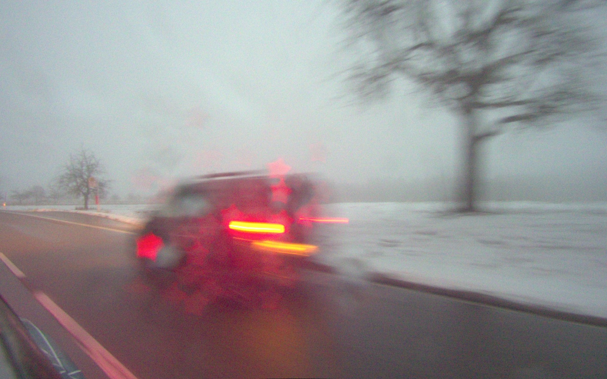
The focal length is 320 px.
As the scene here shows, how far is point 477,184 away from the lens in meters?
8.84

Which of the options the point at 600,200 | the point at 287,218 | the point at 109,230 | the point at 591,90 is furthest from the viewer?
the point at 109,230

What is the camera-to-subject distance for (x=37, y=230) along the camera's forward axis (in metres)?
15.9

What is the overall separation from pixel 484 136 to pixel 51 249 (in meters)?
13.3

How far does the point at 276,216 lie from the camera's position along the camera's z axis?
3.69 meters

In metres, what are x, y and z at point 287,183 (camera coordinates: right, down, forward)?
(-0.14, -0.06, 3.78)

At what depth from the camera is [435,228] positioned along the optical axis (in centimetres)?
846

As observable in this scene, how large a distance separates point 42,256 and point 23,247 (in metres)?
2.80

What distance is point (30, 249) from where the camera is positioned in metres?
9.56

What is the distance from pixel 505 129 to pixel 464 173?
5.31 feet

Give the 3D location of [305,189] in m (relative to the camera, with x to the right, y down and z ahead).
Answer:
(0.08, 0.01, 3.62)

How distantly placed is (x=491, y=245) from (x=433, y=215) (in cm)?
225

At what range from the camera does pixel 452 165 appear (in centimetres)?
938

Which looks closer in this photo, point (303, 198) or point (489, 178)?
point (303, 198)

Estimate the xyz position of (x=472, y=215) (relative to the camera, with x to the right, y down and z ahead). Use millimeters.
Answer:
(4766, 723, 8641)

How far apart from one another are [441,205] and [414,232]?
1397 millimetres

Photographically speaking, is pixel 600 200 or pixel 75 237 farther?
pixel 75 237

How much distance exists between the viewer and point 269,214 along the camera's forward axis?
3.64 meters

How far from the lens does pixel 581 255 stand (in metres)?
6.14

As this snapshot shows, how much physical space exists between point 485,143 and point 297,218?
26.1 ft

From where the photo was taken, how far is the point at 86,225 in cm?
1768

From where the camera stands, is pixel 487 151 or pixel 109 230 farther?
pixel 109 230

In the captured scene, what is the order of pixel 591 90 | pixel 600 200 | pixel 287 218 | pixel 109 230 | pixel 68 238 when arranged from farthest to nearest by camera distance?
pixel 109 230 → pixel 68 238 → pixel 600 200 → pixel 591 90 → pixel 287 218
